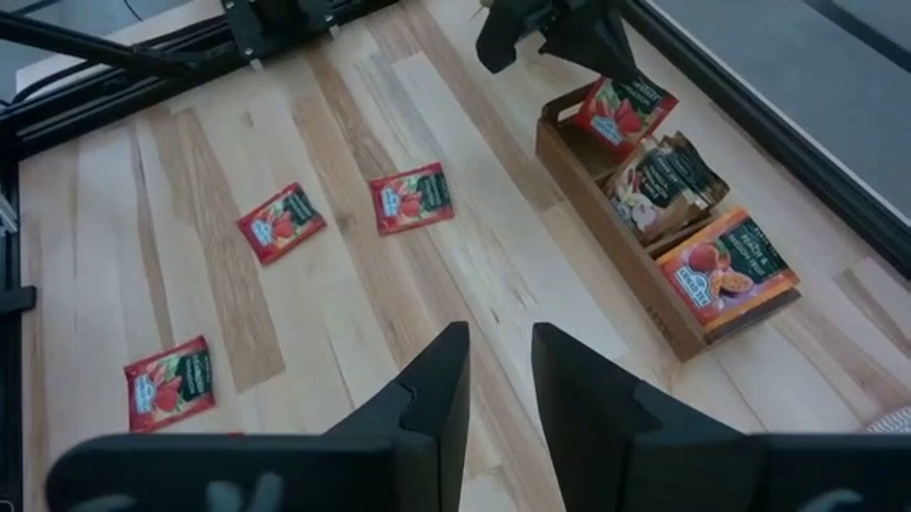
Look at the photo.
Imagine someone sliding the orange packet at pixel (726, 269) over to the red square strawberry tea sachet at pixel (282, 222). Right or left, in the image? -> Left.
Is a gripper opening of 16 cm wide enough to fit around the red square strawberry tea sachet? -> Yes.
